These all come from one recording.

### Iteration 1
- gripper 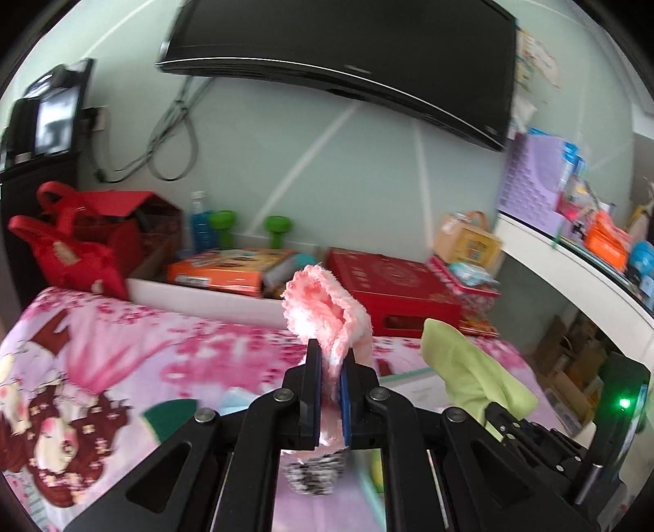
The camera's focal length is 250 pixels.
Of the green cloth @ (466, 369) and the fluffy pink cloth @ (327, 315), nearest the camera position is the fluffy pink cloth.
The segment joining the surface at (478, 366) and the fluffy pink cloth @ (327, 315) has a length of 169 mm.
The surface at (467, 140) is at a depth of 520 mm.
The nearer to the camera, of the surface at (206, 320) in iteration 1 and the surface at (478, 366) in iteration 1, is the surface at (478, 366) in iteration 1.
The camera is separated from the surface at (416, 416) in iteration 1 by 64 mm.

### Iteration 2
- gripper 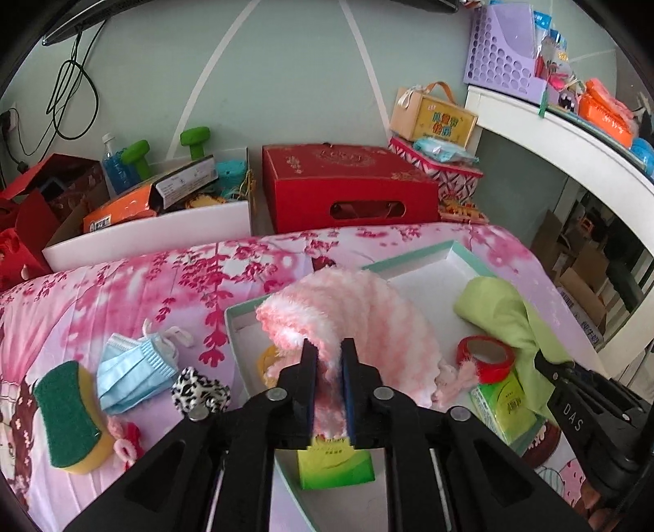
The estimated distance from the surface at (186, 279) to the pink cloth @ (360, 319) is 211 mm.
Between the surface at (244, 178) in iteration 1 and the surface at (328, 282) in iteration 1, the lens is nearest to the surface at (328, 282) in iteration 1.

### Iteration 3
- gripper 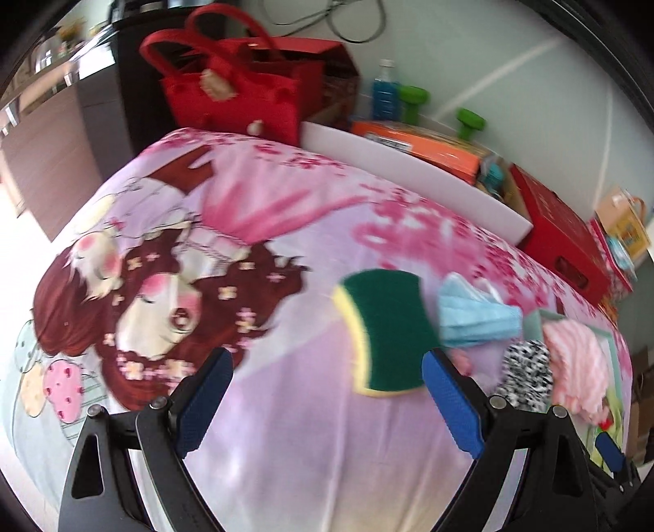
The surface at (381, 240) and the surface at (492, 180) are 398 mm apart.
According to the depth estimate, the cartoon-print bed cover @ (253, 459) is 131 mm from the camera.

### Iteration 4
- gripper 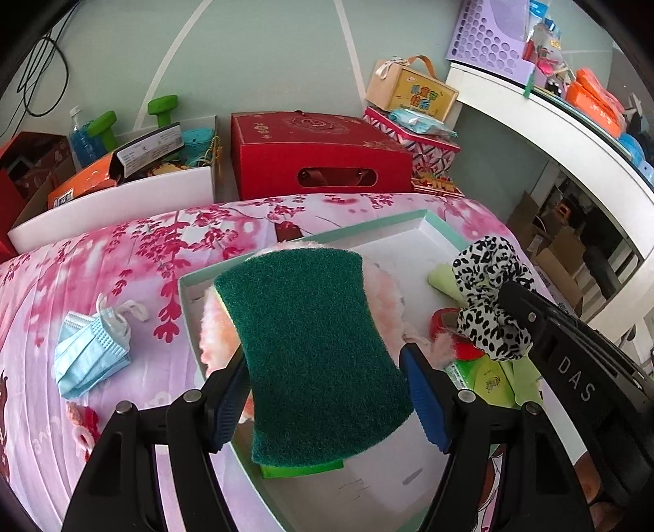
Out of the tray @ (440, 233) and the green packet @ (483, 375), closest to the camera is the green packet.
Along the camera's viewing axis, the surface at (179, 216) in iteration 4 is 254 mm out.
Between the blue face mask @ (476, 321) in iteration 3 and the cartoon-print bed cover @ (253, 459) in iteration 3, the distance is 203 mm.
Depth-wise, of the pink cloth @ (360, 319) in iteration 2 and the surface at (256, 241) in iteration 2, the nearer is the pink cloth @ (360, 319) in iteration 2.
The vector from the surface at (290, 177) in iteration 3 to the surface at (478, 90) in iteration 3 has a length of 515 mm.
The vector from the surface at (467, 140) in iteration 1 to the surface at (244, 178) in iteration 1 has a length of 614 mm.
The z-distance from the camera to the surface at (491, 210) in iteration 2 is 913 mm.
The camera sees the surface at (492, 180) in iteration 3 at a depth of 433 mm.
